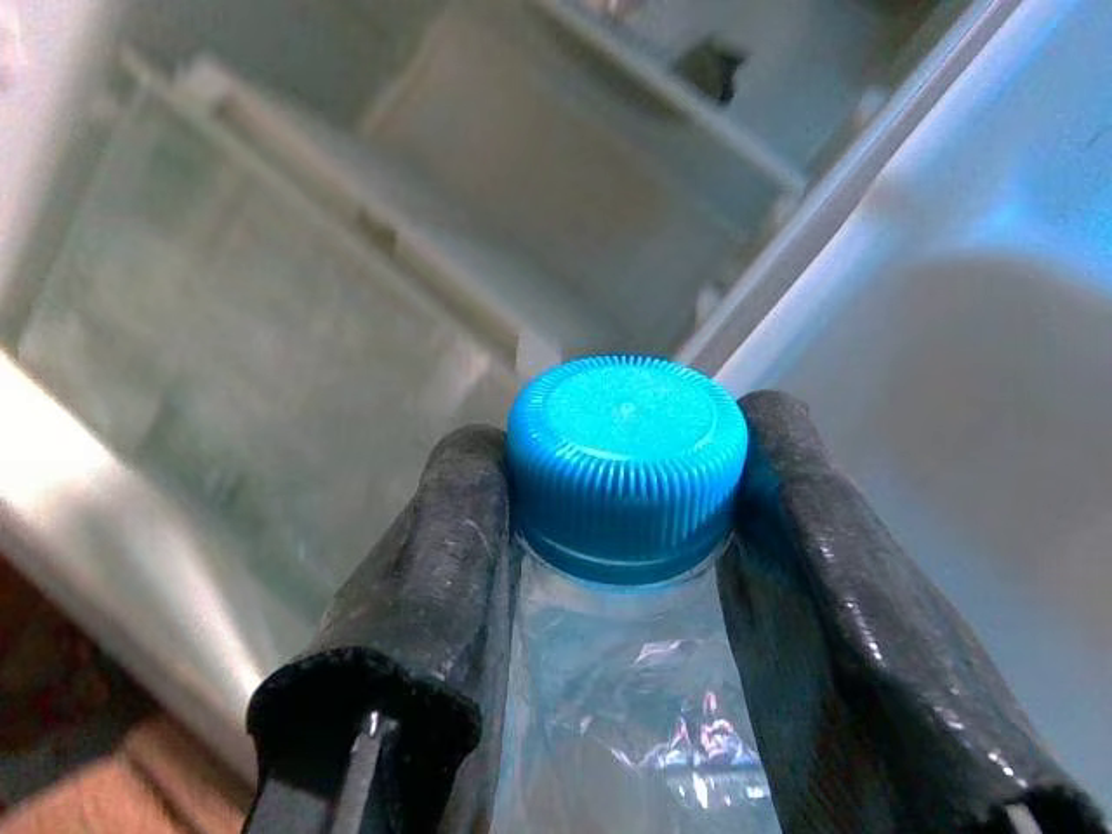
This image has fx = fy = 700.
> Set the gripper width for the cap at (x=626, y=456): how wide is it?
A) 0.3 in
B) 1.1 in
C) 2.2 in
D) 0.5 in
B
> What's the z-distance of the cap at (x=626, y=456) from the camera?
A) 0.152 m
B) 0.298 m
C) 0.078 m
C
